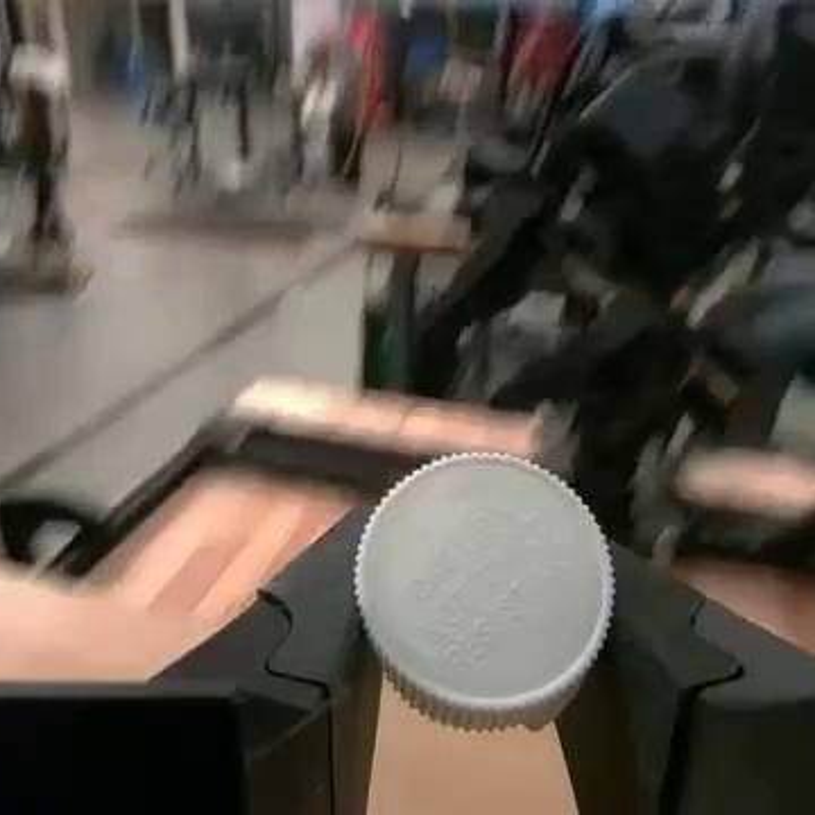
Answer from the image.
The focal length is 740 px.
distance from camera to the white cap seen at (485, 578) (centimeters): 7
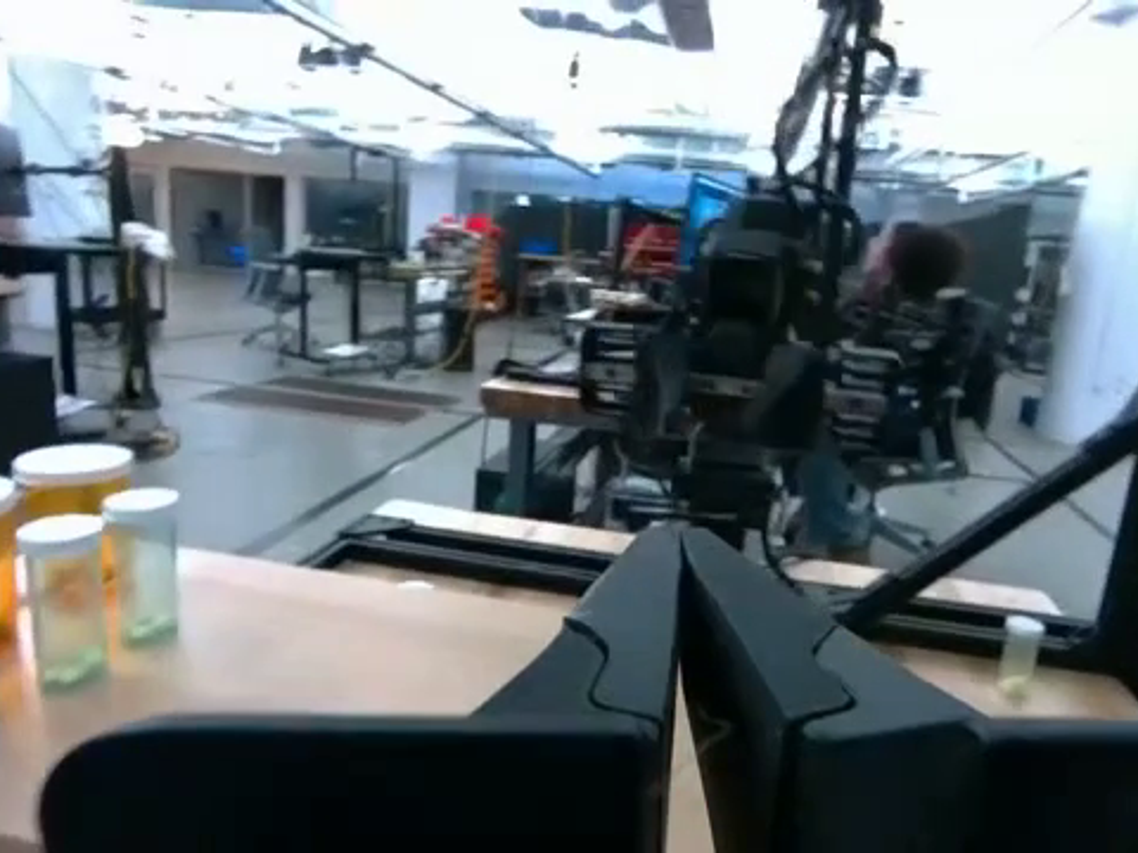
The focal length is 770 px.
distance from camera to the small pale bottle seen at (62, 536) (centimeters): 27
